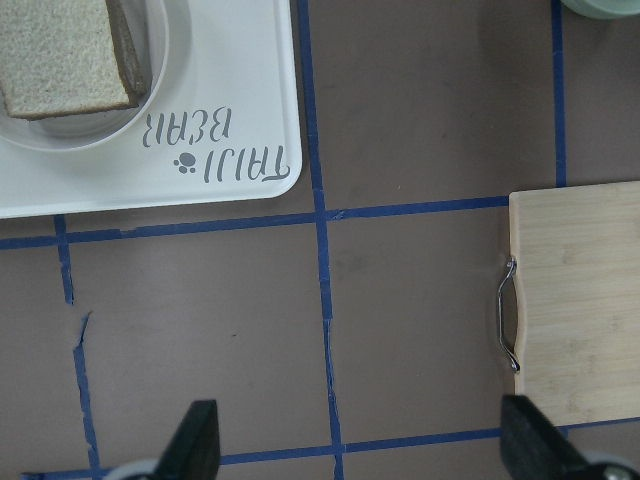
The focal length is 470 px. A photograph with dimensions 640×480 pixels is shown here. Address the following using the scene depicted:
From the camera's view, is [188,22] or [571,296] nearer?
[188,22]

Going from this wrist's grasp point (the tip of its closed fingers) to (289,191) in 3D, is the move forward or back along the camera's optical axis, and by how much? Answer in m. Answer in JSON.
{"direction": "forward", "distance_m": 0.282}

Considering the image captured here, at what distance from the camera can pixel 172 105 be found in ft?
1.402

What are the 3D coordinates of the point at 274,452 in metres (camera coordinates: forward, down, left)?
(0.473, 0.216, 0.048)

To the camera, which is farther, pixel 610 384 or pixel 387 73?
pixel 610 384

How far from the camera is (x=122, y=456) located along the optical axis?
1.520 feet

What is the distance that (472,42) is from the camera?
1.422 ft

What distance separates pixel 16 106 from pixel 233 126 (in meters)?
0.181

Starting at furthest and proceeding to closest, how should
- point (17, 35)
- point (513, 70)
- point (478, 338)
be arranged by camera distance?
point (478, 338)
point (513, 70)
point (17, 35)

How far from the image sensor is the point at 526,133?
17.55 inches

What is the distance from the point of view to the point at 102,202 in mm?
432

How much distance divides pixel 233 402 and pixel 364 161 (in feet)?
0.887

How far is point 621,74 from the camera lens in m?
0.443

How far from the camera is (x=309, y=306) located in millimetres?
457

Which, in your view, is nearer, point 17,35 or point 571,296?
point 17,35

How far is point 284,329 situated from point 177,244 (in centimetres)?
13.2

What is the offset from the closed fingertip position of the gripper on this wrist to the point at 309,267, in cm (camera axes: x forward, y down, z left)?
(29.2, -3.1, 2.4)

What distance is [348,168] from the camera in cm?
44.2

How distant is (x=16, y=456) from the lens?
45.9 cm

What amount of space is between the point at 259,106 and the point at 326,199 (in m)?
0.106

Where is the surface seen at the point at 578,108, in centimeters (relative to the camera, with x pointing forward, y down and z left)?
(44.5, -12.6, -24.6)

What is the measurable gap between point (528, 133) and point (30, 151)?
46.6 cm

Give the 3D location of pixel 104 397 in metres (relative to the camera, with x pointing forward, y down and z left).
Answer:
(0.455, 0.155, 0.213)

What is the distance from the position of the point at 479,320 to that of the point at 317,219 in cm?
19.1

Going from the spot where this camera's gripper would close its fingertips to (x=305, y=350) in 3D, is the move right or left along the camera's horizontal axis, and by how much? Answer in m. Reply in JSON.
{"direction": "left", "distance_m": 0.028}

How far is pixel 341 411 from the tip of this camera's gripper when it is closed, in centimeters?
33.2

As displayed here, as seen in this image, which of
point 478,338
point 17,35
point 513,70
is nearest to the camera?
point 17,35
